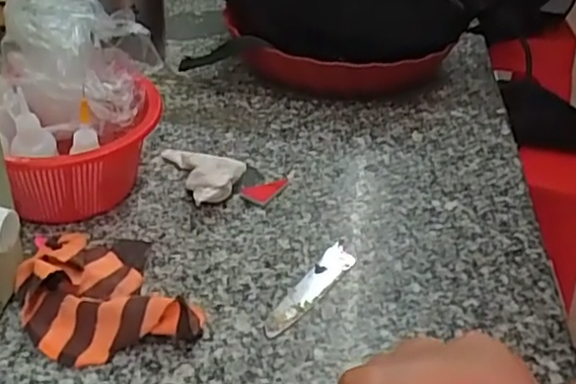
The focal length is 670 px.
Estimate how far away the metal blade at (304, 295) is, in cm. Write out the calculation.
Edges: (264, 332), (347, 251)
True size ≈ 7.7 cm
Apparent size = √((347 − 264)² + (332 − 251)²) = 116 px
Depth = focal length × true size / apparent size = 670 × 7.7 / 116 = 44.5 cm
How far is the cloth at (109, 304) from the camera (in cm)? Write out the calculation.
Edges: (39, 236), (190, 340)
True size ≈ 11.5 cm
Apparent size = √((190 − 39)² + (340 − 236)²) = 183 px
Depth = focal length × true size / apparent size = 670 × 11.5 / 183 = 42.1 cm
